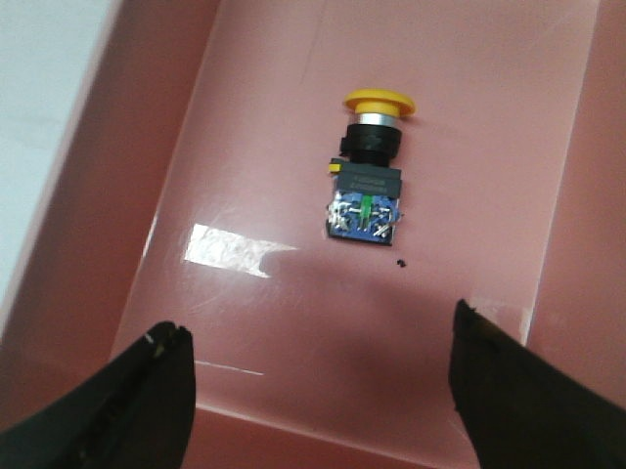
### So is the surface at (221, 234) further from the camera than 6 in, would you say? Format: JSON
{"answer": true}

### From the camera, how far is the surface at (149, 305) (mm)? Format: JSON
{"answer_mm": 265}

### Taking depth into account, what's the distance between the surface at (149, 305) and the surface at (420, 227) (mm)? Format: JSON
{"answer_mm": 157}

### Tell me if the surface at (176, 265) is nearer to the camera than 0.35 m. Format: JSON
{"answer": true}

